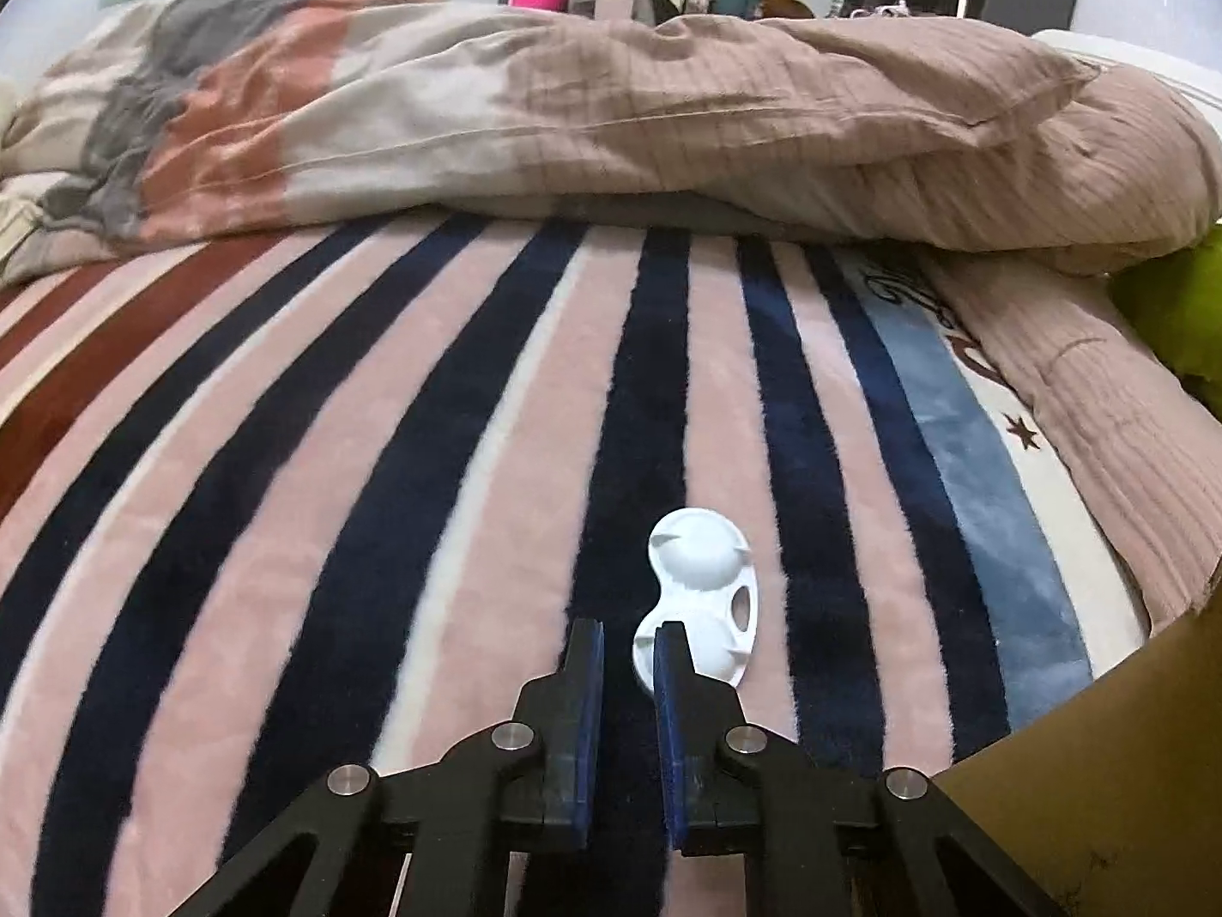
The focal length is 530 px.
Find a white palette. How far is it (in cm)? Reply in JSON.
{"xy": [702, 596], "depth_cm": 14.6}
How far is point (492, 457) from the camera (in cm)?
17.4
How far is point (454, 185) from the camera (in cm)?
27.7
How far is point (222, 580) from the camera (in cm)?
12.3
